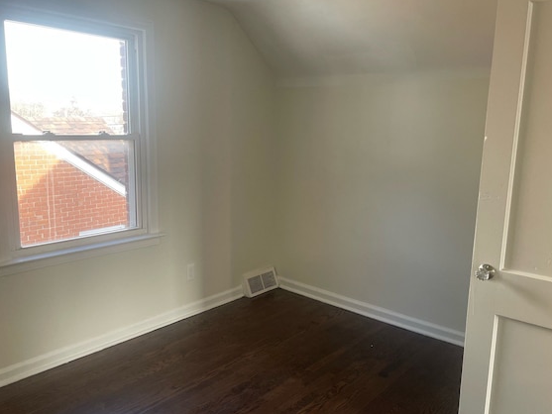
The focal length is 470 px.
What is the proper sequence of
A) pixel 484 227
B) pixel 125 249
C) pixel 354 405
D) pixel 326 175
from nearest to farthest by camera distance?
pixel 484 227
pixel 354 405
pixel 125 249
pixel 326 175

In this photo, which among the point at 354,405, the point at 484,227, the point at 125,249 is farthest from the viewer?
the point at 125,249

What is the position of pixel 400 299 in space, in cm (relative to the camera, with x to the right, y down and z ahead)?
(89, 66, 334)

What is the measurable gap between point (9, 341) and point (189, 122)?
172cm

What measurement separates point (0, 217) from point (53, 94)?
2.38ft

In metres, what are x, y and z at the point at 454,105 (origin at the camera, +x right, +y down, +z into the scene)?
(1.10, -0.63, 2.92)

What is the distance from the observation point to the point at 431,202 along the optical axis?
310 cm

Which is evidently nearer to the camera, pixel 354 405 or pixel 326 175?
pixel 354 405

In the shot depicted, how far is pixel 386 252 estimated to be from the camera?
11.1 feet

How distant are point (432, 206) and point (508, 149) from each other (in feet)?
4.77

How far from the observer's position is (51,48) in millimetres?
2545

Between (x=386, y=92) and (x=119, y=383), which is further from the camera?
(x=386, y=92)

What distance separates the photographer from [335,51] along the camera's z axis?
3.24m

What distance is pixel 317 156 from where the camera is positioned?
3.67 m

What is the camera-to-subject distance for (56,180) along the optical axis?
2.64 meters

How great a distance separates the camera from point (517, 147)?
1666 millimetres

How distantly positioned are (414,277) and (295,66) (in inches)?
70.4

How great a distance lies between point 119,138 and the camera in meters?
2.90

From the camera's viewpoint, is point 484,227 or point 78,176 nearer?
point 484,227

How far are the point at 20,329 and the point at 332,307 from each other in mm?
2154

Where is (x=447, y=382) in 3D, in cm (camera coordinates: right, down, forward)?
(96, 98, 263)

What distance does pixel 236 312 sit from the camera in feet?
11.5

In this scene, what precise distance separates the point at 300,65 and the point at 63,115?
175cm
